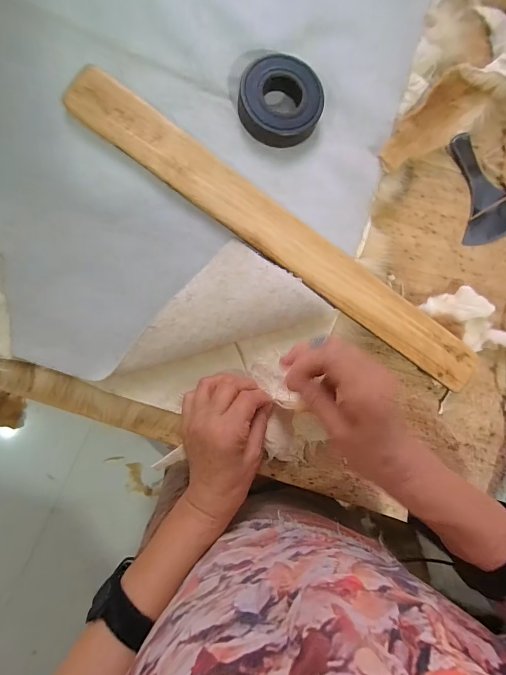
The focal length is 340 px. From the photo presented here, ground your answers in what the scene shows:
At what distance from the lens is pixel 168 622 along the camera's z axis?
0.737 feet

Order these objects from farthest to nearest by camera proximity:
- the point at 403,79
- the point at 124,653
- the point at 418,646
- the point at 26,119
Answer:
the point at 403,79 > the point at 26,119 > the point at 124,653 > the point at 418,646

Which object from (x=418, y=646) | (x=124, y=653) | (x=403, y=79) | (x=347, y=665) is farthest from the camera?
(x=403, y=79)

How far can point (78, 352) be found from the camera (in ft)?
1.07

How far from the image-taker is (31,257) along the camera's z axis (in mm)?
318

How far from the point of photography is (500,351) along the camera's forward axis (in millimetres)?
399

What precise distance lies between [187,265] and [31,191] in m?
0.16

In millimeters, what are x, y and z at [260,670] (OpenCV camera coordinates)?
(4, 182, 185)

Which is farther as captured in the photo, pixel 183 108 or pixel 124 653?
pixel 183 108

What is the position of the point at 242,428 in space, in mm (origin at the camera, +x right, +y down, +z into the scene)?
(-9, 79, 294)

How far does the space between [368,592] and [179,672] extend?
0.12 meters

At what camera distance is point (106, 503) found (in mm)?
1133

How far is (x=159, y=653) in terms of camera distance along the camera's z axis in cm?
20.7

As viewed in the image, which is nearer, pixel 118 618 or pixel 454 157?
pixel 118 618

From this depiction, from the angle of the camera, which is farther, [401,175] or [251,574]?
[401,175]

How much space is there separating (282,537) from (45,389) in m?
0.26

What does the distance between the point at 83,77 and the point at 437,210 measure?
39.7cm

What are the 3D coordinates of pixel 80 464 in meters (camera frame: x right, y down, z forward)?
(-0.574, 0.422, 1.129)

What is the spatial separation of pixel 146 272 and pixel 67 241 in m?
0.08

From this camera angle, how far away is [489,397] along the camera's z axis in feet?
1.29

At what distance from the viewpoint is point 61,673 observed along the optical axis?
24.6 centimetres

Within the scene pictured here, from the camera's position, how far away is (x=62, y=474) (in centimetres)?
112.8

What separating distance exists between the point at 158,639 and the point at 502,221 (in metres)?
0.53
